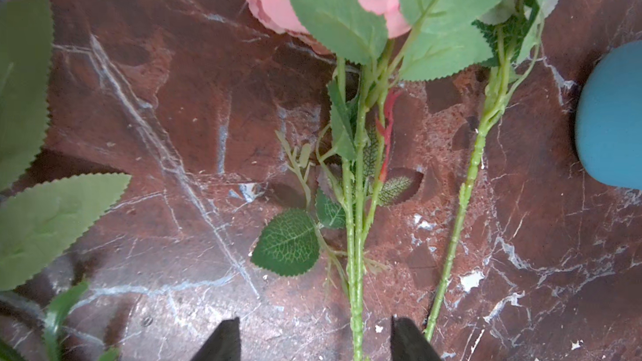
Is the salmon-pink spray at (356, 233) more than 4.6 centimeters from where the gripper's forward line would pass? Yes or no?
no
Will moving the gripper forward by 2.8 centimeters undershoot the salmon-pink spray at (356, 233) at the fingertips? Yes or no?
yes
